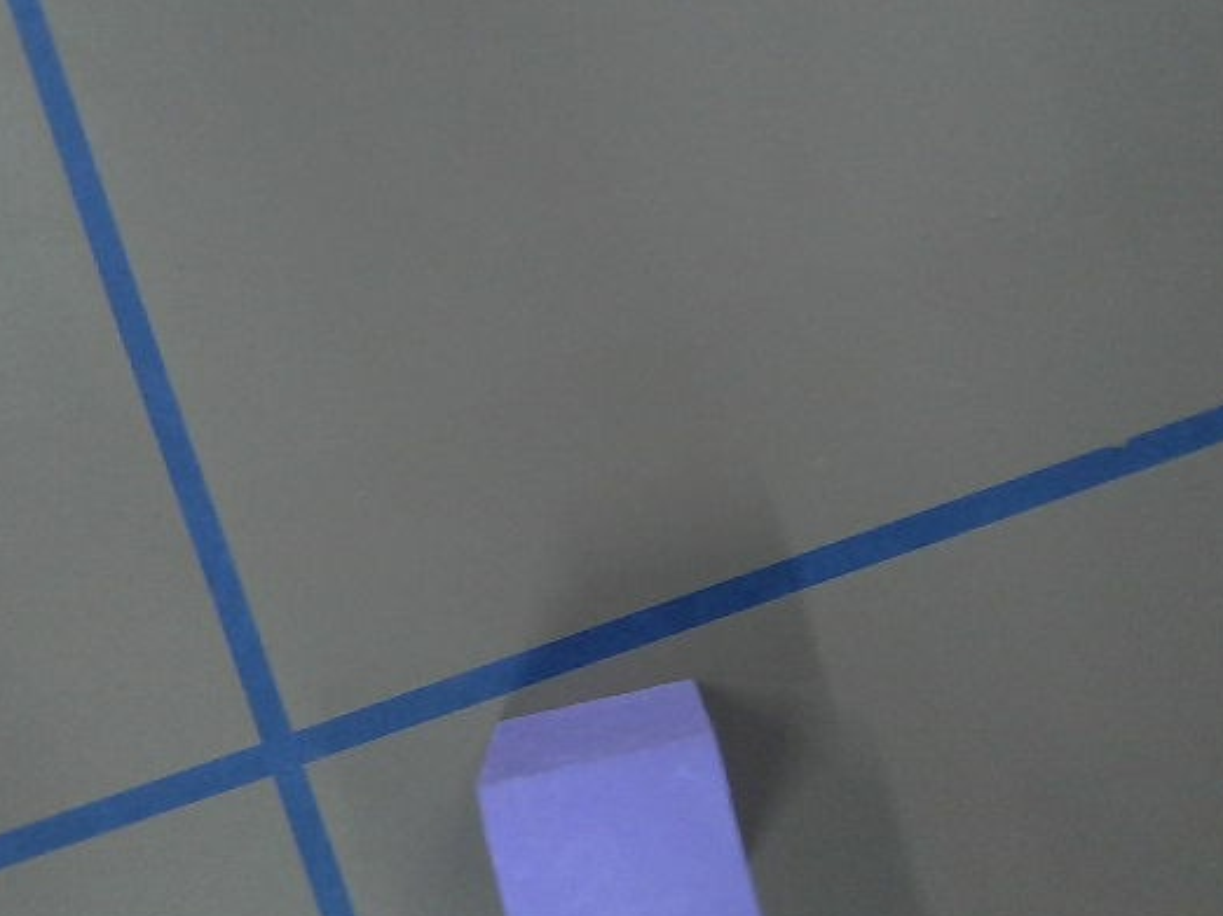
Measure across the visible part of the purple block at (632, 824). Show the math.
Real span ~ 5.9 cm
Edge pixels: (493, 857), (728, 803)
Span in pixels = sqrt((728 - 493)**2 + (857 - 803)**2) = 241 px
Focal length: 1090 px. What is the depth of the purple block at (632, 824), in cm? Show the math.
Depth = focal length * real span / span in pixels = 1090 * 5.9 / 241 = 26.7 cm
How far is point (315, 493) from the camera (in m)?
0.337
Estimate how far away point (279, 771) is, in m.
0.334
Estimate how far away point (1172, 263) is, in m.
0.327
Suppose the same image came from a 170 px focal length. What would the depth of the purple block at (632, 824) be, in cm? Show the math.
Depth = focal length * real span / span in pixels = 170 * 5.9 / 241 = 4.2 cm
